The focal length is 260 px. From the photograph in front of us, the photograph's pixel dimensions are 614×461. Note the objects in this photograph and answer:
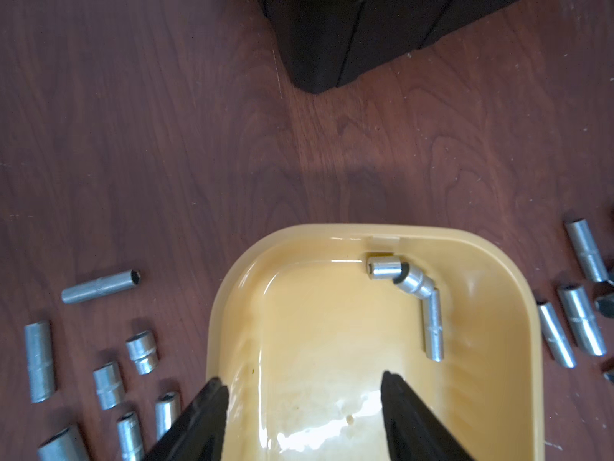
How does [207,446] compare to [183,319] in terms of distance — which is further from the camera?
[183,319]

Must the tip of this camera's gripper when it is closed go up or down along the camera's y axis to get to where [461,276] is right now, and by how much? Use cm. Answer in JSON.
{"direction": "up", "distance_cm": 2.3}

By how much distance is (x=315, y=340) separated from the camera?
0.609 feet

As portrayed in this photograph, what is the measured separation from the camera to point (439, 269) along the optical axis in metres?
0.179

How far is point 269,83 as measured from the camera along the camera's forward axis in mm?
200

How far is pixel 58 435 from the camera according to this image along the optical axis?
6.69 inches

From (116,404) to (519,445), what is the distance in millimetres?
247

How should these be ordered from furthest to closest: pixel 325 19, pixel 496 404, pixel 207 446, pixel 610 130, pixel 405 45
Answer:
pixel 610 130 → pixel 405 45 → pixel 496 404 → pixel 325 19 → pixel 207 446

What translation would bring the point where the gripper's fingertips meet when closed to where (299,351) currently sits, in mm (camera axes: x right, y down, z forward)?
(-6, 30, 90)

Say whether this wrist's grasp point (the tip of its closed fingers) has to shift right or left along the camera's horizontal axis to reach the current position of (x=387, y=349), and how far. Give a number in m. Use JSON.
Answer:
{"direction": "right", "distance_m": 0.058}

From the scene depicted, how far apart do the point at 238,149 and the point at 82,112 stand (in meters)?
0.116

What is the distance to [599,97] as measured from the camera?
0.692 feet

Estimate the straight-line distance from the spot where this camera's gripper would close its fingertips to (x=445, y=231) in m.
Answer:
0.095

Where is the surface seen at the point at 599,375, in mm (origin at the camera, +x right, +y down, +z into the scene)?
(227, 105, 196)

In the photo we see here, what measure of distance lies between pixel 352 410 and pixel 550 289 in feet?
0.580

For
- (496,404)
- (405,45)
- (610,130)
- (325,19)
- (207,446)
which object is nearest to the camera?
(207,446)

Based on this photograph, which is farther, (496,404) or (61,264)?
(61,264)

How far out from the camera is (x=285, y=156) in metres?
0.197

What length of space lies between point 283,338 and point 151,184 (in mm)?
143

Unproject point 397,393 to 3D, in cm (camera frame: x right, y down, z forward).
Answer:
(2.8, 4.7, 7.9)

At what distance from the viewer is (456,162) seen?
0.203 metres

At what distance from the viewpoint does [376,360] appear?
7.34 inches

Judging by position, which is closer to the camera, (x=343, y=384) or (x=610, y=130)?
(x=343, y=384)

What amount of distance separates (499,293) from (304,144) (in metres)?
0.156

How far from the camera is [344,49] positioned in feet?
0.496

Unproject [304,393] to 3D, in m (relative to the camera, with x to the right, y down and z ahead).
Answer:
(-0.002, 0.109, 0.183)

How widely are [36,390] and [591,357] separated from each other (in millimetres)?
402
